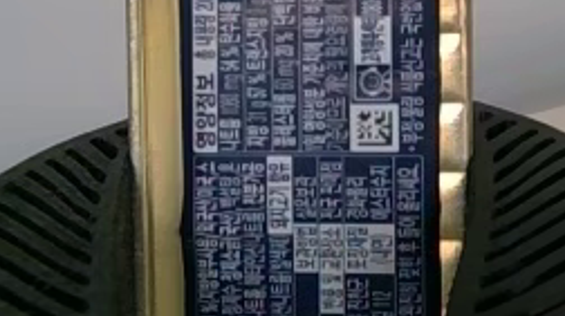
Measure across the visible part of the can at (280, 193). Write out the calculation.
Physical size ≈ 4.3 cm
Edge pixels: (135, 195), (465, 191)
Apparent size = √((465 - 135)² + (195 - 191)²) = 330 px
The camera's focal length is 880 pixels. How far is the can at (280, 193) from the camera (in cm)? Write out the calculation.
Distance from the camera = focal length × physical size / apparent size = 880 × 4.3 / 330 = 11.5 cm
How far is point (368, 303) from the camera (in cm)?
11.3
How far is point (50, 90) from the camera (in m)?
0.507
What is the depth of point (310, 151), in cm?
11.2
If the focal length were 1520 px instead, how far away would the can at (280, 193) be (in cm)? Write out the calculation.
Distance from the camera = focal length × physical size / apparent size = 1520 × 4.3 / 330 = 19.8 cm
